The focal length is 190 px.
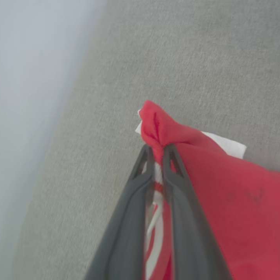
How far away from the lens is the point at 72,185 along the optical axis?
0.310 m

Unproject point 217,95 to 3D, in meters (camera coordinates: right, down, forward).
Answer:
(0.103, -0.060, 0.242)

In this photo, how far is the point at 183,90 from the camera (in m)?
0.263

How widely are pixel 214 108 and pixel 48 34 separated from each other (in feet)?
1.378

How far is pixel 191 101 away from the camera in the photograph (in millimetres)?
254

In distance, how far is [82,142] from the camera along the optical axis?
32.1cm

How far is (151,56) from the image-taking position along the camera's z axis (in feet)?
0.983

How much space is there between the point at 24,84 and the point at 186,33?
35.5cm

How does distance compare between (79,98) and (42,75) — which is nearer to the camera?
(79,98)

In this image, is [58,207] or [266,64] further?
[58,207]

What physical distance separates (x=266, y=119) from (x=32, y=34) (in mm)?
477

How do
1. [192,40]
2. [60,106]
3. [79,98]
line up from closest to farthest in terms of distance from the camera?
1. [192,40]
2. [79,98]
3. [60,106]

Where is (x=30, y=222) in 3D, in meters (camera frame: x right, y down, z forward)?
(-0.178, 0.136, 0.337)

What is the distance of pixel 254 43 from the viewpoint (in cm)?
23.8

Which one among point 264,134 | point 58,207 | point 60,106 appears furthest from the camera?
point 60,106

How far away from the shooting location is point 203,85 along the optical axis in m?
0.253

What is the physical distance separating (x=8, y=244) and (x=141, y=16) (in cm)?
58.5

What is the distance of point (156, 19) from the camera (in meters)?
0.315

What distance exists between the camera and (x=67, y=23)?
482 millimetres

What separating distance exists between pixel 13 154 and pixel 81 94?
0.750 feet

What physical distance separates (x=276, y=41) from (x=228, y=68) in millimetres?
76

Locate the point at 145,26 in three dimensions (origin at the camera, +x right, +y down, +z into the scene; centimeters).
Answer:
(0.9, -19.7, 32.1)

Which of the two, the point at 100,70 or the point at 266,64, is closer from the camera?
the point at 266,64
